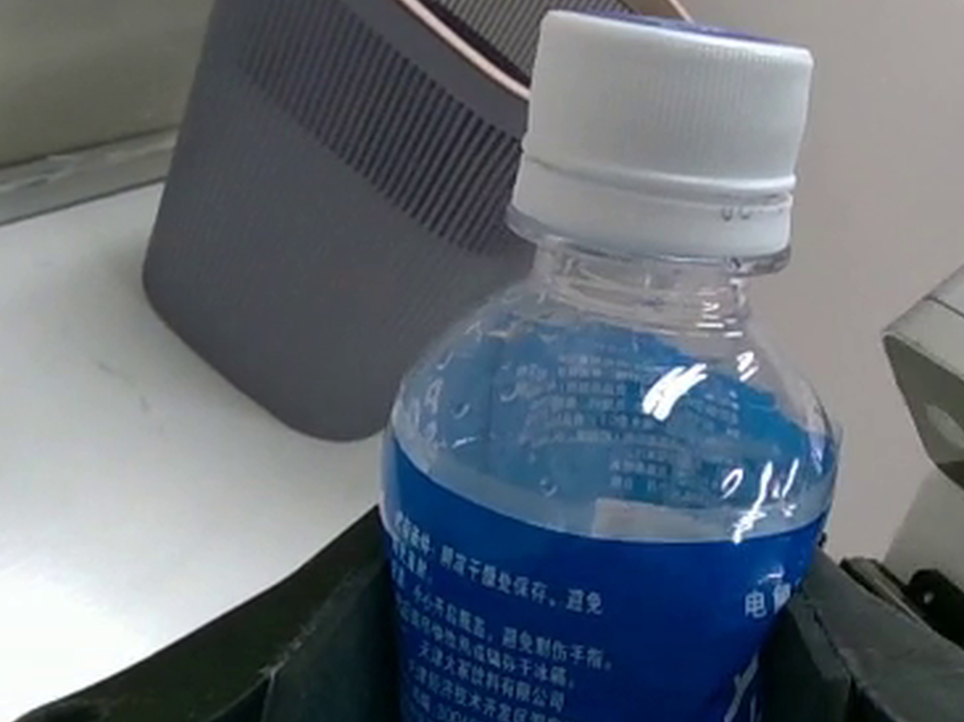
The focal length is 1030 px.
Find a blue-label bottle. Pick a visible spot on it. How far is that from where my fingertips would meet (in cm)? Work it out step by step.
Where the fingertips would meet: pixel (588, 522), depth ~ 14.9 cm
Blue-label bottle: pixel (620, 528), depth ~ 10.0 cm
Ahead = object depth - fingertip depth = 10.0 - 14.9 = -4.9 cm
Right of the fingertips ~ 0.5 cm
Down from the fingertips ~ -0.5 cm
Total distance = sqrt(ahead**2 + right**2 + down**2) = sqrt((-4.9)**2 + 0.5**2 + (-0.5)**2) = 5.0 cm
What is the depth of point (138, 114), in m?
0.748
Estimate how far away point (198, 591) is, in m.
0.564
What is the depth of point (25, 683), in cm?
48.5
